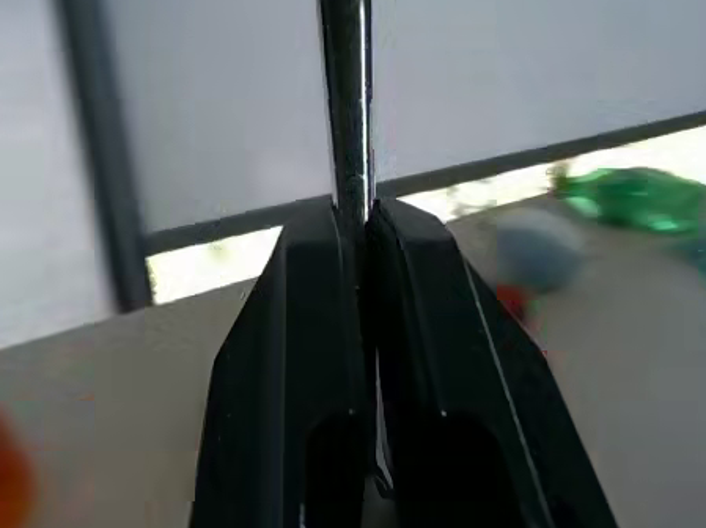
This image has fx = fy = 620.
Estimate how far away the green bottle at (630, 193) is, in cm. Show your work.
Physical size ≈ 6.8 cm
Endpoints: (626, 225), (635, 168)
Size in pixels = sqrt((635 - 626)^2 + (225 - 168)^2) = 58 px
Depth = focal length * physical size / size in pixels = 620 * 6.8 / 58 = 72.7 cm
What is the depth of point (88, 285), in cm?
78.1
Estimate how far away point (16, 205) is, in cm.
73.4
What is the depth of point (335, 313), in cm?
6.7
